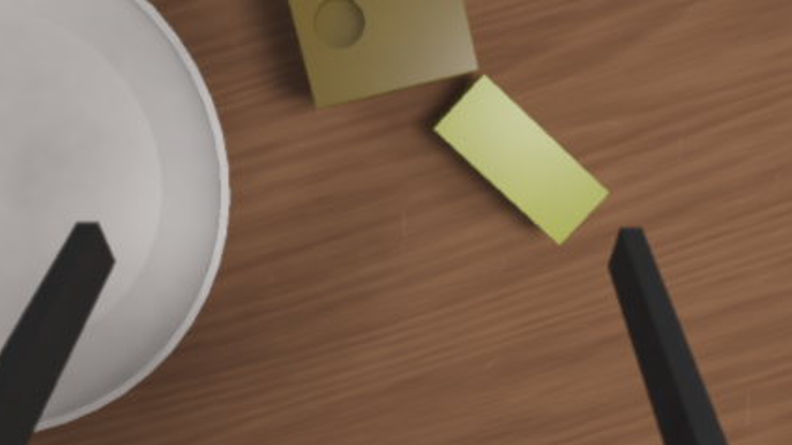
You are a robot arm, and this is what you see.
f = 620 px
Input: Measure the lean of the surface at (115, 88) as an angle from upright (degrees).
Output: 90
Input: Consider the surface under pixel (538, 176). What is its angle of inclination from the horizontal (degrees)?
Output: 0
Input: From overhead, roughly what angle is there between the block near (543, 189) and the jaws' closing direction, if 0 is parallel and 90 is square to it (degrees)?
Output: 42
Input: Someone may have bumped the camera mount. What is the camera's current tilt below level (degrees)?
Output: 79
